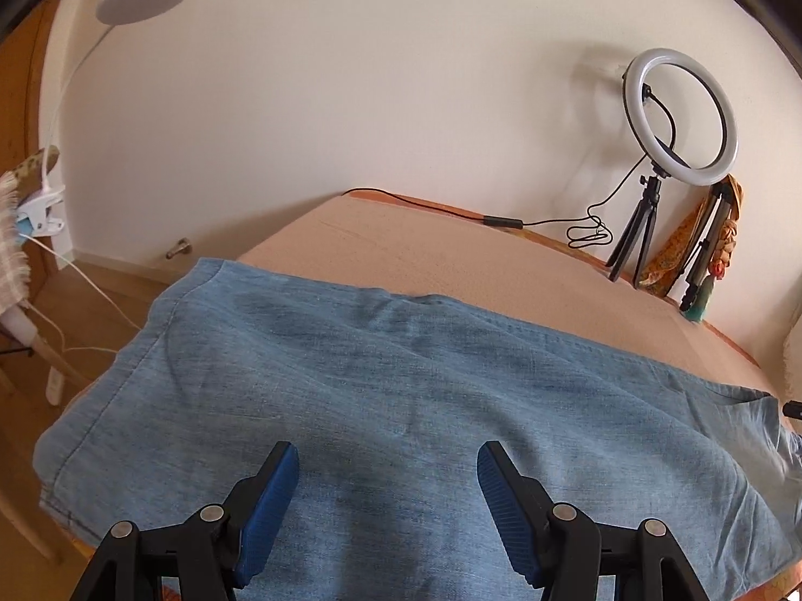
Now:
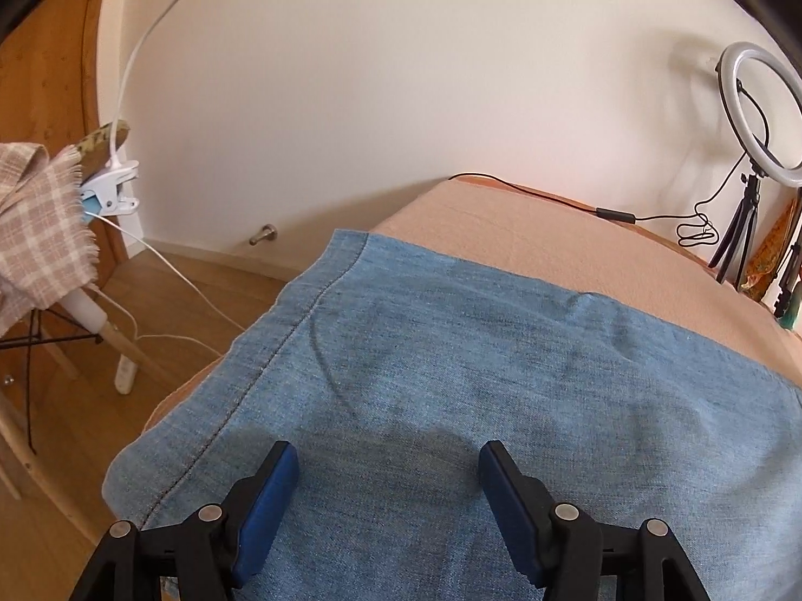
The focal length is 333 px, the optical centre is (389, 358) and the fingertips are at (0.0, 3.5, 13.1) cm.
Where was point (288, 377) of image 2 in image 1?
[148, 373]
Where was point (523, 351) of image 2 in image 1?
[312, 358]
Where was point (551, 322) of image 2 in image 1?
[344, 328]
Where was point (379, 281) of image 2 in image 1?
[220, 297]
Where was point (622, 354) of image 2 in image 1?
[419, 352]
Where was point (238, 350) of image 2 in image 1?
[119, 359]
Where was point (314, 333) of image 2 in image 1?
[167, 340]
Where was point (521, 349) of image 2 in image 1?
[310, 356]
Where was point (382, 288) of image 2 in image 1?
[219, 304]
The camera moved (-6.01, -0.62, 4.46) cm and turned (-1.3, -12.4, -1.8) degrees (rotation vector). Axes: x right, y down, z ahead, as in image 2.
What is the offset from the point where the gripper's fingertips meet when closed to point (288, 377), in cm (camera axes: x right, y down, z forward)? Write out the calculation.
In image 1: (148, 373)
Lens distortion: too large to triangulate
Depth by eye: about 13.8 cm
Right of the camera = (x - centre x) * depth / focal length = (288 - 389) * 13.8 / 333 = -4.2 cm
Down from the camera = (y - centre y) * depth / focal length = (377 - 358) * 13.8 / 333 = 0.8 cm
From the fingertips = (right, down, depth) - fingertips = (-4.2, 0.8, 13.8) - (0.0, 3.5, 13.1) = (-4.2, -2.7, 0.7) cm
Is that point where the fingertips would close? no
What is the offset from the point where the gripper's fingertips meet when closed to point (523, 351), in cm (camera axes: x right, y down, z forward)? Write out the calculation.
In image 1: (312, 358)
Lens distortion: small
Without the rotation = (312, 358) rotated by (1.3, 12.4, 1.8) degrees = (386, 349)
Disparity in x = 386 - 523 = -137 px
Pixels from centre = 386 - 389 = -3 px
Depth = (focal length * move right - pixels from centre * move ahead) / disparity = (333 * (-6.01) - (-3) * 4.46) / (-137) = (-2001.33 - (-13.38)) / (-137) = -1987.95 / (-137) = 14.5 cm
Right of the camera: about 6.2 cm
Down from the camera: about -0.3 cm
From the fingertips = (right, down, depth) - fingertips = (6.2, -0.3, 14.5) - (0.0, 3.5, 13.1) = (6.2, -3.8, 1.4) cm
Is that point where the fingertips would close? no
